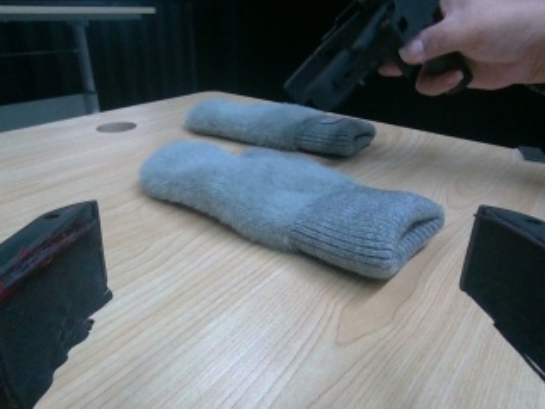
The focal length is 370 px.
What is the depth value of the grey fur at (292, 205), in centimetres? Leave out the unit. 23.4
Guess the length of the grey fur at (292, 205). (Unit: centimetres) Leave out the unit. 20.8
